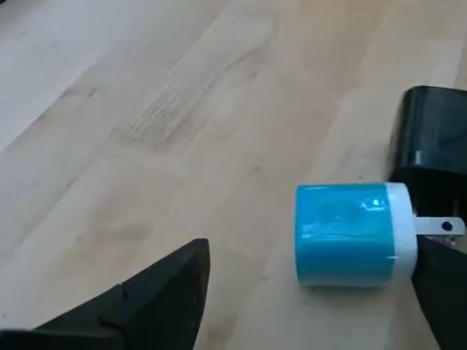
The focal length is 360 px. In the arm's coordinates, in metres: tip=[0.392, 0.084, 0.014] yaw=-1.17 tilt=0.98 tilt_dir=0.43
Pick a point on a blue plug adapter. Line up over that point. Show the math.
Blue plug adapter: pixel (352, 233)
Where the gripper would land: (307, 249)
Error right in the image ≈ 0.013 m
Error up in the image ≈ 0.001 m
Image right, in the arm's axes = (cos(yaw), sin(yaw)) = (cos(-1.17), sin(-1.17)) = (0.390, -0.921)
Image up, in the arm's axes = (-sin(yaw), cos(yaw)) = (0.921, 0.390)
Move = error right × image right + error up × image up = 0.013 × (0.390, -0.921) + 0.001 × (0.921, 0.390) = (0.006, -0.012) m
Goal = tip + move = (0.392, 0.084) + (0.006, -0.012) = (0.398, 0.072) m
Distance to move = √(0.006² + (-0.012)²) = 0.013 m
Lined up before the move (within 0.02 m)? 0.013 < 0.02, so yes
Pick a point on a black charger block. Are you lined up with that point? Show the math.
Black charger block: pixel (443, 151)
Where the gripper would land: (307, 249)
Error right in the image ≈ 0.045 m
Error up in the image ≈ 0.027 m
Image right, in the arm's axes = (cos(yaw), sin(yaw)) = (cos(-1.17), sin(-1.17)) = (0.390, -0.921)
Image up, in the arm's axes = (-sin(yaw), cos(yaw)) = (0.921, 0.390)
Move = error right × image right + error up × image up = 0.045 × (0.390, -0.921) + 0.027 × (0.921, 0.390) = (0.042, -0.031) m
Goal = tip + move = (0.392, 0.084) + (0.042, -0.031) = (0.434, 0.053) m
Distance to move = √(0.042² + (-0.031)²) = 0.052 m
Lined up (within 0.02 m)? 0.052 ≥ 0.02, so no
